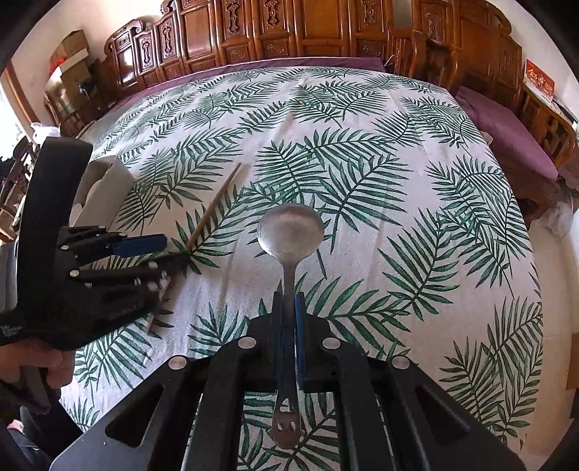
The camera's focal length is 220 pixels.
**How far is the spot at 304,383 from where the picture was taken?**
6.6 cm.

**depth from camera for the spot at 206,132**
30.5 cm.

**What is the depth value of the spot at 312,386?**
6.6 cm.

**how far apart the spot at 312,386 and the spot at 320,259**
12.2 cm.

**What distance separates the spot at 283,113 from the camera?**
30.0 cm.

